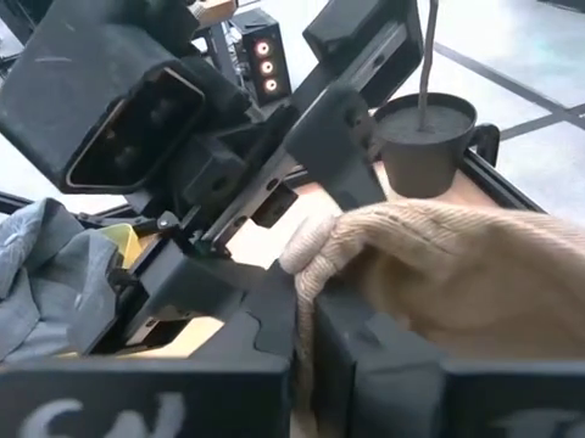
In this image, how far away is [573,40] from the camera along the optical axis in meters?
2.649

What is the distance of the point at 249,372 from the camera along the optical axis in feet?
0.115

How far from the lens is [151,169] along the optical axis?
150 millimetres

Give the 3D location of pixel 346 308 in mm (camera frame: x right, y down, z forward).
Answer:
(10, 17, 77)

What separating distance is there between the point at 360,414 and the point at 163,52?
4.49 inches

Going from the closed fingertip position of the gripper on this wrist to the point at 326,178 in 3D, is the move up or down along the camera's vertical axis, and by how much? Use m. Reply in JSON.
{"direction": "up", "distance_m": 0.033}

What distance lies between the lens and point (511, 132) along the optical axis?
211.0cm

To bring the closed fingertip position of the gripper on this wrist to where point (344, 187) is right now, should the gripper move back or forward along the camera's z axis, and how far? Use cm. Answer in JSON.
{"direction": "forward", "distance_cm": 3.8}

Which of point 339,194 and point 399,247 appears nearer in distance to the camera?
point 399,247

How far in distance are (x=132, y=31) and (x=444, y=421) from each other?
12.7cm

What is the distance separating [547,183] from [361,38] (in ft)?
6.484

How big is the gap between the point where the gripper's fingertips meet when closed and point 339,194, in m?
0.049

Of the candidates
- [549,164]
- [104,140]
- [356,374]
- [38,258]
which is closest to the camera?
[356,374]

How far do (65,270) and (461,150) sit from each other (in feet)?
1.578

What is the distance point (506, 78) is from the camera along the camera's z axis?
2492 mm

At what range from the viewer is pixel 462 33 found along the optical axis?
309.4 centimetres

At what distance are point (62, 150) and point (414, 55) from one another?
14.7cm

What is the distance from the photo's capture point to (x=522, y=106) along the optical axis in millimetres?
2257

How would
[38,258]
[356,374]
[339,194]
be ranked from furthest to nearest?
[38,258] → [339,194] → [356,374]

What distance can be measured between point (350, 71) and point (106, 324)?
14.3 cm

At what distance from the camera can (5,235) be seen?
379mm

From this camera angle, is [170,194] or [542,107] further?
[542,107]

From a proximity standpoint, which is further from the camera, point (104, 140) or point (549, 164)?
point (549, 164)

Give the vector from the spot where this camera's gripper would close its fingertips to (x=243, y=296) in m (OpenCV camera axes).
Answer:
(-0.021, 0.013, 0.048)

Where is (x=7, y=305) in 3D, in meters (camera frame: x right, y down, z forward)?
(-0.270, 0.083, 0.351)

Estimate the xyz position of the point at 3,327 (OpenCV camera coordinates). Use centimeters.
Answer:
(-26.6, 10.0, 33.9)

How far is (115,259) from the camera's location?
441 mm
